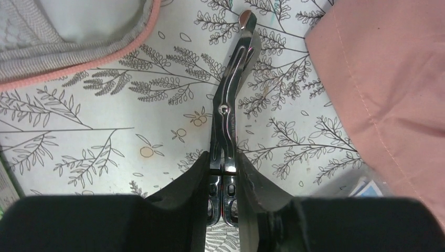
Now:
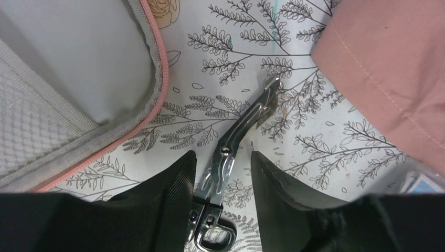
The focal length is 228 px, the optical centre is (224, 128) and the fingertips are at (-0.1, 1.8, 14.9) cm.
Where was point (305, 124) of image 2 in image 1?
[282, 107]
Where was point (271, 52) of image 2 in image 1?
[268, 24]
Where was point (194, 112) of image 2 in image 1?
[175, 65]
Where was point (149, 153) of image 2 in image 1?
[113, 98]
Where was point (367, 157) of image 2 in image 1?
[329, 156]
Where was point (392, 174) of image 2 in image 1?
[346, 177]
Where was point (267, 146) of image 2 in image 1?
[240, 121]
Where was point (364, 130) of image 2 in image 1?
[333, 128]
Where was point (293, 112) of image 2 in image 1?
[273, 92]
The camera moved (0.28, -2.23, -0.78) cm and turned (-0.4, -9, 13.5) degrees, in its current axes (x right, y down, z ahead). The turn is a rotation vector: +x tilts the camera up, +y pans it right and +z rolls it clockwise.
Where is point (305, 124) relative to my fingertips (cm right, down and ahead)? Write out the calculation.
In image 1: (282, 107)
Lens distortion: small
Without the rotation = (282, 107) rotated by (0.4, 9, -13.5) degrees = (315, 86)
Shift in y = 86 - 124 = -38 px
Pixels from centre = 86 - 128 = -42 px
Depth = (focal length * move down - pixels from centre * move ahead) / shift = (228 * (-2.23) - (-42) * (-0.78)) / (-38) = (-508.44 - 32.76) / (-38) = -541.2 / (-38) = 14.2 cm
Right of the camera = (x - centre x) * depth / focal length = (305 - 224) * 14.2 / 228 = 5.0 cm
Down from the camera = (y - centre y) * depth / focal length = (124 - 128) * 14.2 / 228 = -0.2 cm
Offset = (right, down, depth) - fingertips = (5.0, -0.2, 14.2) - (-0.1, 1.8, 14.9) = (5.1, -2.0, -0.7) cm
Between the fingers? no
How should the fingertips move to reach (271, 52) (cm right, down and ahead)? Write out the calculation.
In image 1: (268, 24)
Lens distortion: small
Without the rotation = (268, 24) rotated by (0.4, 9, -13.5) degrees = (279, 6)
Shift in y = 6 - 52 = -46 px
Pixels from centre = 6 - 128 = -122 px
Depth = (focal length * move down - pixels from centre * move ahead) / shift = (228 * (-2.23) - (-122) * (-0.78)) / (-46) = (-508.44 - 95.16) / (-46) = -603.6 / (-46) = 13.1 cm
Right of the camera = (x - centre x) * depth / focal length = (271 - 224) * 13.1 / 228 = 2.7 cm
Down from the camera = (y - centre y) * depth / focal length = (52 - 128) * 13.1 / 228 = -4.4 cm
Offset = (right, down, depth) - fingertips = (2.7, -4.4, 13.1) - (-0.1, 1.8, 14.9) = (2.8, -6.2, -1.8) cm
Between the fingers? no
